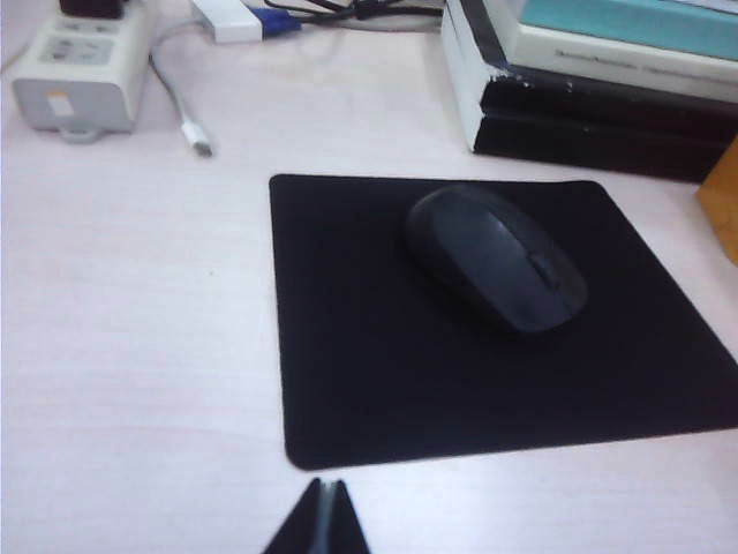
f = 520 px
Query: Tell me if the spot at pixel (393,180) is nearer to the camera than 10 centimetres.
Result: no
Query: Tell me if the spot at pixel (392,375) is nearer to the camera than 13 centimetres.
Result: no
Query: Tell me if the spot at pixel (228,292) is nearer to the camera than 50 centimetres.
Result: yes
